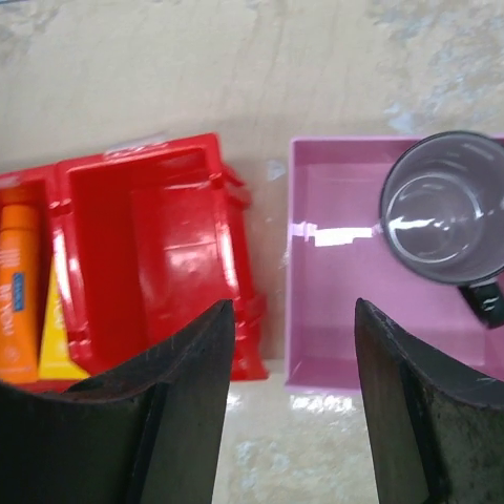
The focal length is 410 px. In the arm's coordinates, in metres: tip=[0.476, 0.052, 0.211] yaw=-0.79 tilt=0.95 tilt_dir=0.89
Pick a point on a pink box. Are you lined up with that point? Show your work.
Pink box: at (341, 259)
Going straight down, the gripper lands at: (330, 294)
Offset right in the picture ≈ 0.009 m
Offset up in the picture ≈ 0.029 m
Picture right, in the arm's axes = (cos(yaw), sin(yaw)) = (cos(-0.79), sin(-0.79)) = (0.704, -0.710)
Picture up, in the arm's axes = (-sin(yaw), cos(yaw)) = (0.710, 0.704)
Move = offset right × picture right + offset up × picture up = 0.009 × (0.704, -0.710) + 0.029 × (0.710, 0.704) = (0.027, 0.014) m
Goal = tip + move = (0.476, 0.052) + (0.027, 0.014) = (0.503, 0.066) m
Length of the move = √(0.027² + 0.014²) = 0.030 m
Lined up (within 0.02 m)? 0.030 ≥ 0.02, so no
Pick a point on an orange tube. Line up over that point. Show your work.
Orange tube: at (14, 338)
Going straight down, the gripper lands at: (330, 294)
Offset right in the picture ≈ -0.253 m
Offset up in the picture ≈ -0.035 m
Picture right, in the arm's axes = (cos(yaw), sin(yaw)) = (cos(-0.79), sin(-0.79)) = (0.704, -0.710)
Picture up, in the arm's axes = (-sin(yaw), cos(yaw)) = (0.710, 0.704)
Move = offset right × picture right + offset up × picture up = -0.253 × (0.704, -0.710) + (-0.035) × (0.710, 0.704) = (-0.203, 0.155) m
Goal = tip + move = (0.476, 0.052) + (-0.203, 0.155) = (0.273, 0.207) m
Length of the move = √((-0.203)² + 0.155²) = 0.255 m
Lined up before the move (within 0.02 m)? 0.255 ≥ 0.02, so no
